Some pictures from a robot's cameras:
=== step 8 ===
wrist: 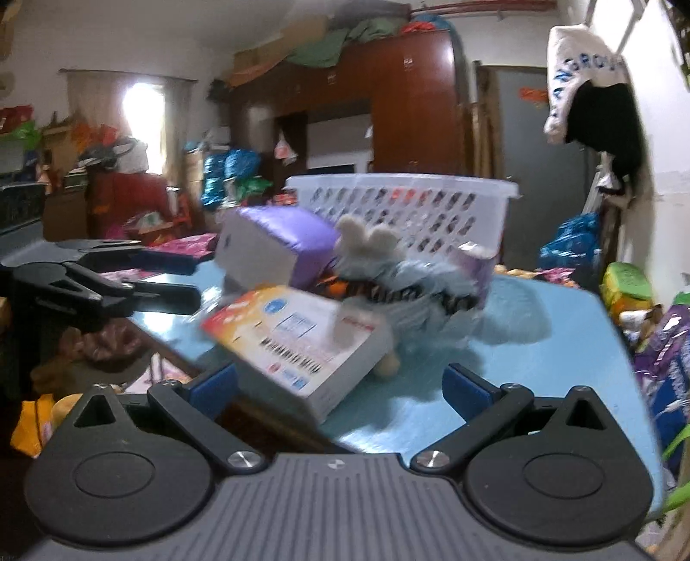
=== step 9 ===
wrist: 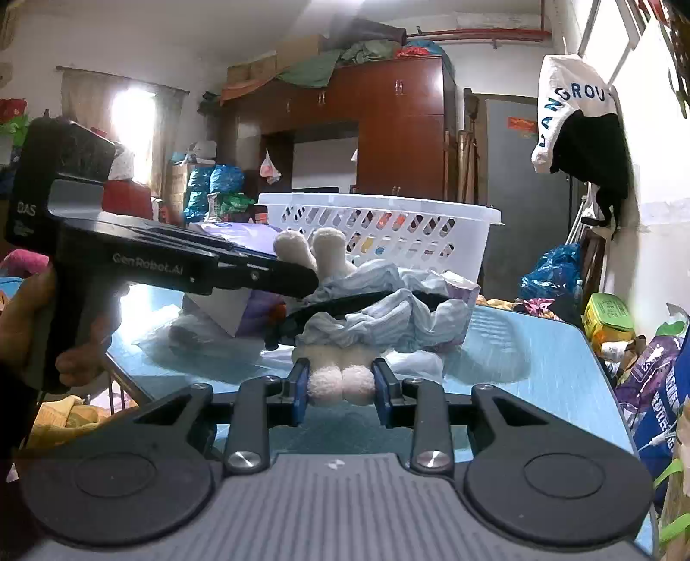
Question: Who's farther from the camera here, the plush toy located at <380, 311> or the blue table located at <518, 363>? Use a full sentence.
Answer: Comparing the blue table located at <518, 363> and the plush toy located at <380, 311>, the more distant object is the blue table.

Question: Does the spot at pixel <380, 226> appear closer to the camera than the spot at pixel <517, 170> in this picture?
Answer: yes

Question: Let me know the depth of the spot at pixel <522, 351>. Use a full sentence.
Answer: The depth at the spot at pixel <522, 351> is 27.8 cm.

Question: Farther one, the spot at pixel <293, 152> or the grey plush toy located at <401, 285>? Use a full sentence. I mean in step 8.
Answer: Of the pair the spot at pixel <293, 152> and the grey plush toy located at <401, 285>, the one farther out is the spot at pixel <293, 152>.

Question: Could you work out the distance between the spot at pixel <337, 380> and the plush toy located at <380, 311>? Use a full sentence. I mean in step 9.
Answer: The distance of the spot at pixel <337, 380> from the plush toy located at <380, 311> is about 5.4 cm.

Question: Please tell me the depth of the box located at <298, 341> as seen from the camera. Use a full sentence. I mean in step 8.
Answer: The camera's distance to the box located at <298, 341> comes out to 18.3 cm.

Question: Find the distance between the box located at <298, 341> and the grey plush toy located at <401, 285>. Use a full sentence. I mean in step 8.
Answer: The Euclidean distance from the box located at <298, 341> to the grey plush toy located at <401, 285> measures 7.5 cm.

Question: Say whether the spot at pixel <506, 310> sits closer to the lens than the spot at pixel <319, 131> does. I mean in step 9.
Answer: yes

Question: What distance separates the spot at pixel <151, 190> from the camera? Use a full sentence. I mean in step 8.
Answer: From where the picture was taken, the spot at pixel <151, 190> is about 275.1 cm away.

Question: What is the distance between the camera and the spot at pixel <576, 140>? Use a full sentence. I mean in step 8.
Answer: The spot at pixel <576, 140> has a depth from the camera of 95.5 cm.

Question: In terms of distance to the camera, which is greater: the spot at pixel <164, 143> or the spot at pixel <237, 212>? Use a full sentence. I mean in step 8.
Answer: Of the spot at pixel <164, 143> and the spot at pixel <237, 212>, the one with the larger depth is the spot at pixel <164, 143>.

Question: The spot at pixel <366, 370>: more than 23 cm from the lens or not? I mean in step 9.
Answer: no

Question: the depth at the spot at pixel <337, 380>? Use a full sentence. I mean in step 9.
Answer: The camera sees the spot at pixel <337, 380> at a depth of 12.9 cm.

